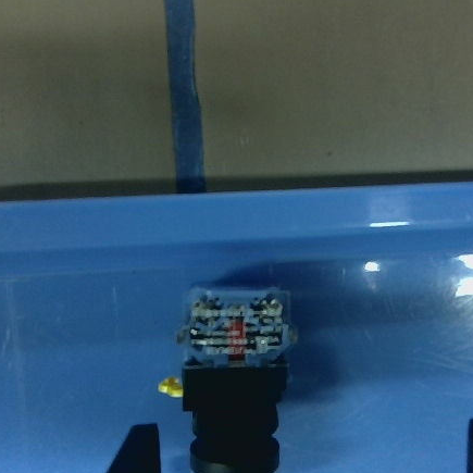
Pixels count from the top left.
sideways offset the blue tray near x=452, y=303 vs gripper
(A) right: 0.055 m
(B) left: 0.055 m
A
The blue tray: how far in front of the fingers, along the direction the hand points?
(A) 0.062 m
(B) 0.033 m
B
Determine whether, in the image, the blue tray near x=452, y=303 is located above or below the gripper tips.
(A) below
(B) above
B
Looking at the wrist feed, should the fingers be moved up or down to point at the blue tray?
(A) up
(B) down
A
